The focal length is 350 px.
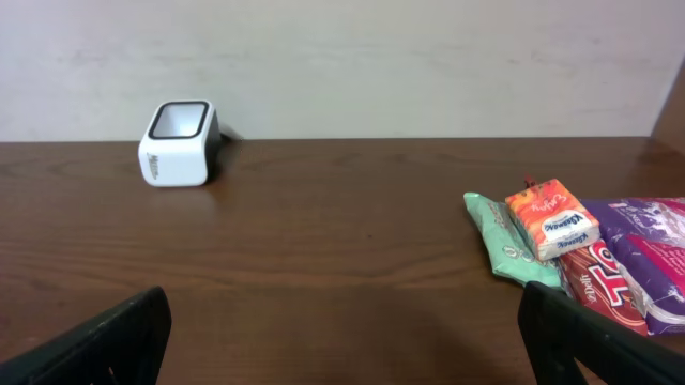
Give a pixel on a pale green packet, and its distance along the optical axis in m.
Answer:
[503,249], 0.320 m

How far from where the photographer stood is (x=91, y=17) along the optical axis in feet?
1.67

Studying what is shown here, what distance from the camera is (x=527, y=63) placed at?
1.856 ft

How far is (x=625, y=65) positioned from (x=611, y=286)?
0.48 metres

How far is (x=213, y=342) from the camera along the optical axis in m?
0.28

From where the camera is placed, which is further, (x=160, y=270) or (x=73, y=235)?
(x=73, y=235)

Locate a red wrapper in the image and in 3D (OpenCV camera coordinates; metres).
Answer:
[599,287], at (0.211, 0.078, 0.278)

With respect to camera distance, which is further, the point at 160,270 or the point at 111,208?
the point at 111,208

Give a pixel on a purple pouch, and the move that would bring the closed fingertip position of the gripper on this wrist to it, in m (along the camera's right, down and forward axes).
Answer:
(653, 245), offset (0.263, 0.011, 0.193)

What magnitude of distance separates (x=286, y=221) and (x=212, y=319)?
14.6 centimetres

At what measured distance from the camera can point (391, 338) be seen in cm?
27.9

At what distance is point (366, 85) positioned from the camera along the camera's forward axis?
1.869 ft

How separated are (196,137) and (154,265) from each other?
7.00 inches

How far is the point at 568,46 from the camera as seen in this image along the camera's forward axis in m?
0.56

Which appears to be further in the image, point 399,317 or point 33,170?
point 33,170

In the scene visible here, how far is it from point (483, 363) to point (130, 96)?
0.62 meters

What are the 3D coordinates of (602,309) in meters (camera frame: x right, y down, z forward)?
(0.207, 0.093, 0.271)

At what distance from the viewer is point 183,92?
0.57 metres

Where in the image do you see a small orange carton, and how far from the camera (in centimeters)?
(550, 220), 31.3 centimeters

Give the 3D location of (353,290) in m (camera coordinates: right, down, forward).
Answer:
(0.013, 0.092, 0.322)

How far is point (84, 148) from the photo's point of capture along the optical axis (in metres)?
0.59
